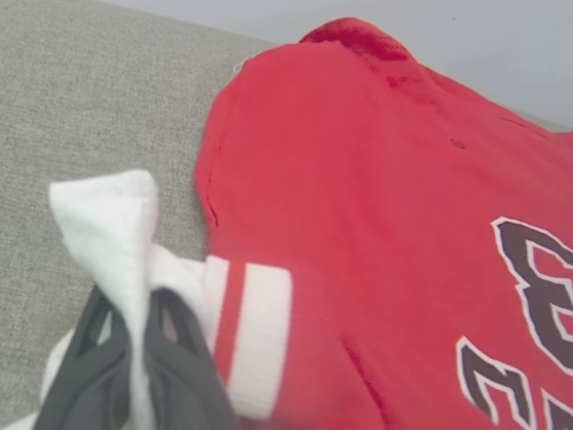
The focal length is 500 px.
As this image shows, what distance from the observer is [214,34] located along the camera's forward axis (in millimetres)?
349

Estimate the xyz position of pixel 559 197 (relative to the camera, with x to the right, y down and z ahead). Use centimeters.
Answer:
(14.0, -0.9, 30.3)

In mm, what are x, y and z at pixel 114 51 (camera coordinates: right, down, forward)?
(-94, -91, 266)

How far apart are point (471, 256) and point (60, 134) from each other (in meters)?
0.177

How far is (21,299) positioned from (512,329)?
174 millimetres

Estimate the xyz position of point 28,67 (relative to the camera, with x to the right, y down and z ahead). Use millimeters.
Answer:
(-122, -72, 223)

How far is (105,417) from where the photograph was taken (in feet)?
0.208

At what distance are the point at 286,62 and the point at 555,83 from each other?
1.424ft

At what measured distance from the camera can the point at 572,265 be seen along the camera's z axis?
0.254 meters

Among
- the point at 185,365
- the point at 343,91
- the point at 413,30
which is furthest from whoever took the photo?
the point at 413,30

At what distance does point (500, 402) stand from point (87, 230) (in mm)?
148

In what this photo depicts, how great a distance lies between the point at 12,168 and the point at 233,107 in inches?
4.39

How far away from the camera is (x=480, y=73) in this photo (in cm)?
59.6

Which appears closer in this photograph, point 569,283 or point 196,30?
point 569,283

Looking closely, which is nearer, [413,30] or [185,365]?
[185,365]

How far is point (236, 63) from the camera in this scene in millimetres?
312

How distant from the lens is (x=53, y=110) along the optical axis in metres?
0.203

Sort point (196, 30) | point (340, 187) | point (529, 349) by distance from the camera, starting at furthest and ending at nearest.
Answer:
point (196, 30) → point (340, 187) → point (529, 349)

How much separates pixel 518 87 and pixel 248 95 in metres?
0.450

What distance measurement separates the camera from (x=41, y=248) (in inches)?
5.84

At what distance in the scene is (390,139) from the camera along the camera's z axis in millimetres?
276

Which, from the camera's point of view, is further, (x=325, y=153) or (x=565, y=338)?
(x=325, y=153)

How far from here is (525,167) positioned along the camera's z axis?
31.7cm
